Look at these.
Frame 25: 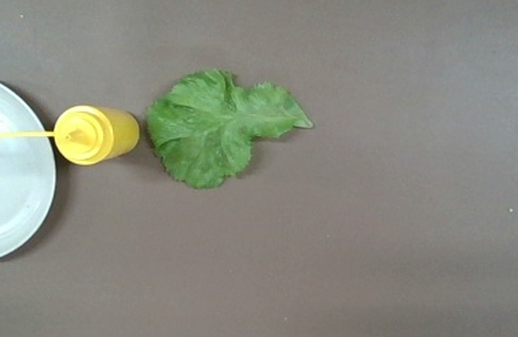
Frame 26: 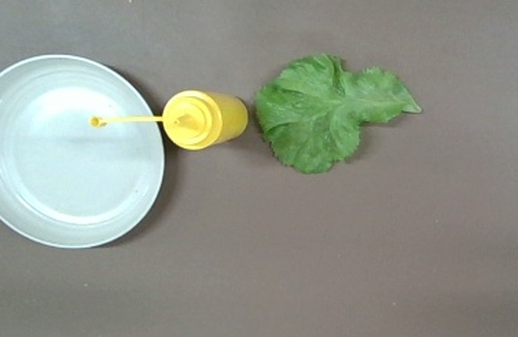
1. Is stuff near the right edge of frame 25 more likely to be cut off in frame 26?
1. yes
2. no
1
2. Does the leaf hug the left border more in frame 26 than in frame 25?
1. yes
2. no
2
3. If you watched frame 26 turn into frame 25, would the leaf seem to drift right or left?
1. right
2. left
2
